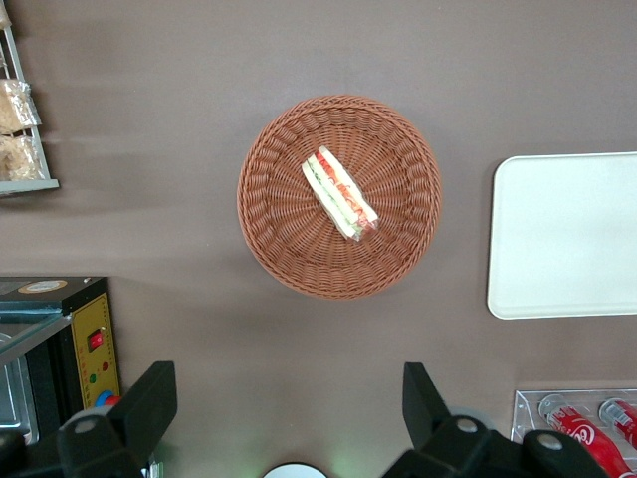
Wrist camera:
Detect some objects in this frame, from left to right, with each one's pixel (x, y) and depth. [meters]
bagged bread: [20, 159], 0.562 m
black yellow toaster oven: [58, 358], 0.523 m
brown wicker basket: [284, 226], 0.606 m
wrapped sandwich: [340, 197], 0.506 m
clear plastic tray: [526, 416], 0.687 m
red soda bottle: [555, 410], 0.666 m
white rectangular tray: [564, 227], 0.615 m

